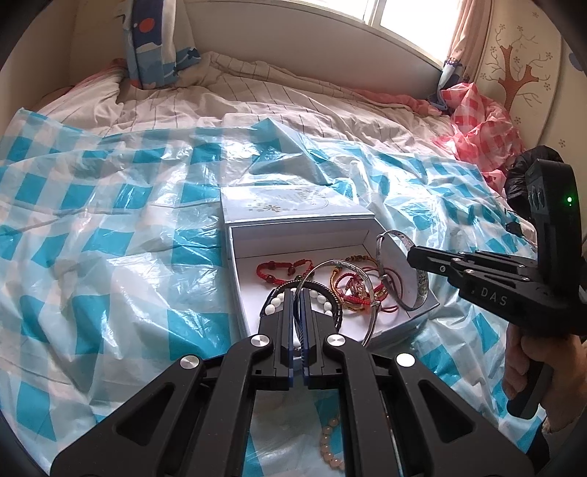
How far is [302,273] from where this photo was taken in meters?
0.240

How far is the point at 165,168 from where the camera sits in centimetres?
33.2

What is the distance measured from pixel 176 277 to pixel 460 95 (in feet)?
4.534

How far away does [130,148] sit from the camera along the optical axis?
332 millimetres

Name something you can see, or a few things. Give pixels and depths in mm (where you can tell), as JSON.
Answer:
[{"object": "loose bead bracelet", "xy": [326, 447]}, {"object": "blue-checked plastic sheet", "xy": [109, 219], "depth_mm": 230}, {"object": "open jewelry box", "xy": [293, 235], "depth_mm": 249}]

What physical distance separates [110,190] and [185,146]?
6.85 inches

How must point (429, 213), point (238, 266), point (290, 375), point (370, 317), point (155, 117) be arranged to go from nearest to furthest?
point (290, 375), point (370, 317), point (238, 266), point (429, 213), point (155, 117)

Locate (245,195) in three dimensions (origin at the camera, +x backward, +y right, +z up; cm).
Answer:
(-30.7, -6.4, 6.1)

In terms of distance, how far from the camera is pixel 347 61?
780 millimetres

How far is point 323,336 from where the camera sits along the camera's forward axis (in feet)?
0.284

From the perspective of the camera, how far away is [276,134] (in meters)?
0.412

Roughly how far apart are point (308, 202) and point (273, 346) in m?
0.229

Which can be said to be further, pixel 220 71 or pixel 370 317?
pixel 220 71

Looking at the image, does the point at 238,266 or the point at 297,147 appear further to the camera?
the point at 297,147

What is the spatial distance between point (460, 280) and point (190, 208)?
30.5cm

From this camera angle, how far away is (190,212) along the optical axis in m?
0.274

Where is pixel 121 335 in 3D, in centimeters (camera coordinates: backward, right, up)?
(-12.6, -13.1, -7.4)

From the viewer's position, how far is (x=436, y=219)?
0.313 m
